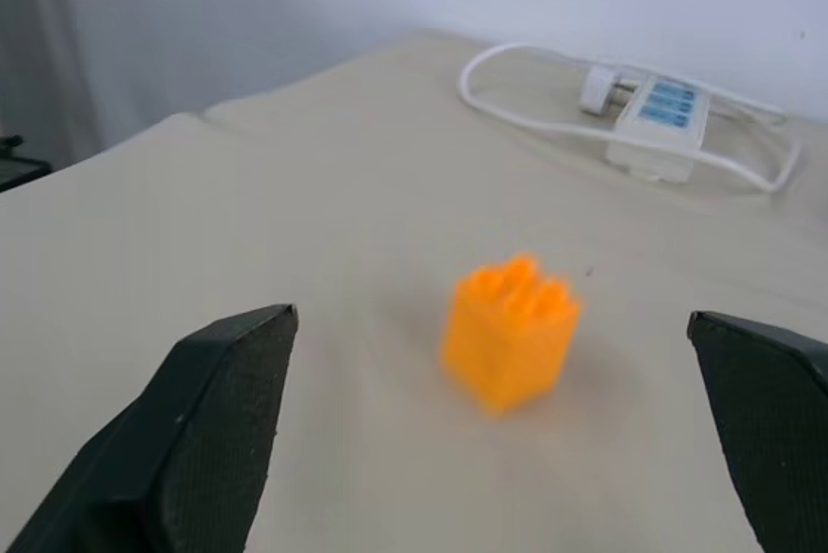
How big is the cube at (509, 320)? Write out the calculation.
Physical size ≈ 5.8 cm
Opposite edges: (481, 405), (531, 258)
Apparent size = √((531 - 481)² + (405 - 258)²) = 155 px
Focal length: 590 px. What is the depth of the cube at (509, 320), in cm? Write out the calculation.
Distance = focal length × physical size / apparent size = 590 × 5.8 / 155 = 22.1 cm
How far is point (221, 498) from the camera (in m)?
0.069
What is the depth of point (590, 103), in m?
0.518
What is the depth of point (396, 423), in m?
0.198
